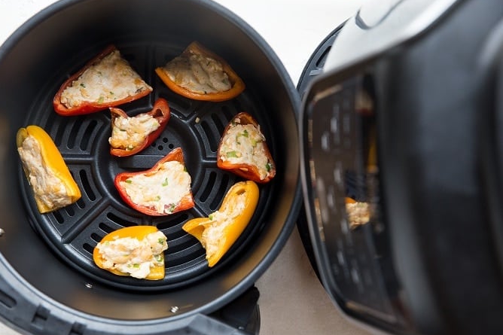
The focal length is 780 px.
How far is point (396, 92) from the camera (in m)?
0.38
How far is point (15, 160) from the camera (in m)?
0.56
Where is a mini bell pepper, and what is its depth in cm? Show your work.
Location: (100, 85)
Opposite edges: (53, 104), (136, 72)
Apparent span = sqrt((136 - 53)^2 + (104 - 72)^2) = 89 px
Actual span: about 6.5 cm
Depth = focal length * actual span / apparent span = 780 * 6.5 / 89 = 57.0 cm
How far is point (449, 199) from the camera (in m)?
0.37
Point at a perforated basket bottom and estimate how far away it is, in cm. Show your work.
Location: (104, 169)
Opposite edges: (54, 248), (248, 90)
Apparent span = sqrt((248 - 54)^2 + (248 - 90)^2) = 250 px
Actual span: about 18.3 cm
Depth = focal length * actual span / apparent span = 780 * 18.3 / 250 = 57.1 cm
